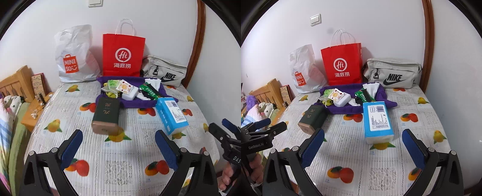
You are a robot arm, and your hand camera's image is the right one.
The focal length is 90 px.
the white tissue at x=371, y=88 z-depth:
48.0 cm
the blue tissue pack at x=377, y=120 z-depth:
30.1 cm
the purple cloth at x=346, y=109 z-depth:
39.6 cm
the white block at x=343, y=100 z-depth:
43.6 cm
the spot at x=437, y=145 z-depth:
24.2 cm
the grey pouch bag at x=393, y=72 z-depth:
50.5 cm
